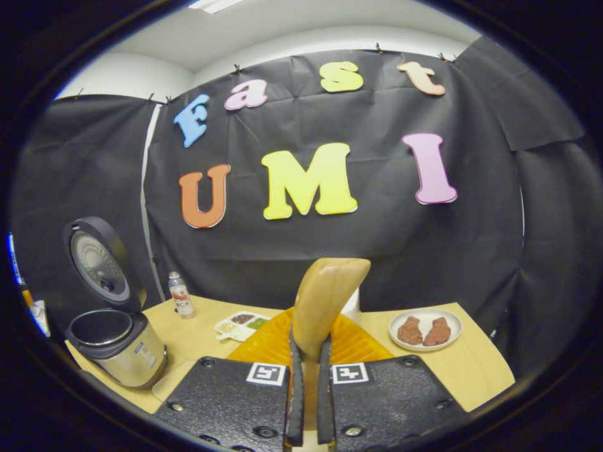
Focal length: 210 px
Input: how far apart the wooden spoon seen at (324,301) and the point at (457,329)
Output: 51.4 centimeters
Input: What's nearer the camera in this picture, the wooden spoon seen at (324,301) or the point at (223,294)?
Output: The wooden spoon seen at (324,301)
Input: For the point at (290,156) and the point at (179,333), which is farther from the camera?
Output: The point at (290,156)
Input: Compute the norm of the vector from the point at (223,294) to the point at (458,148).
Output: 124.5 centimeters
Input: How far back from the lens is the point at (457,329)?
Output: 32.5 centimeters
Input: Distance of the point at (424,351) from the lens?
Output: 30.8 centimeters
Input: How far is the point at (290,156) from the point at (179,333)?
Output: 83.3 centimeters
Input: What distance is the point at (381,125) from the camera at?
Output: 66.8 centimeters
